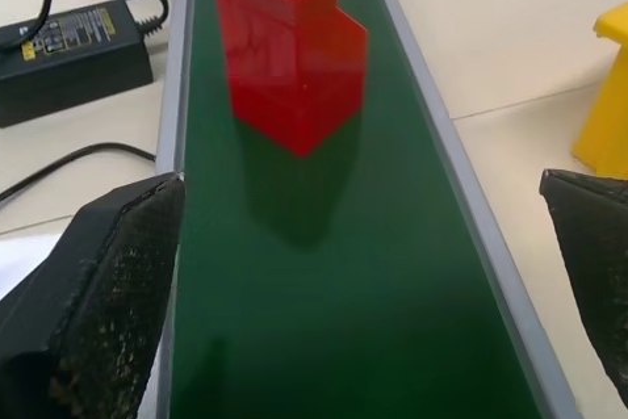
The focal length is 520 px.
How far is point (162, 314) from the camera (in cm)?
8.7
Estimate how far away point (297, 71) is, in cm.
14.8
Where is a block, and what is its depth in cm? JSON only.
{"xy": [288, 36], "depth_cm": 14.3}
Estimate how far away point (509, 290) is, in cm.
13.3
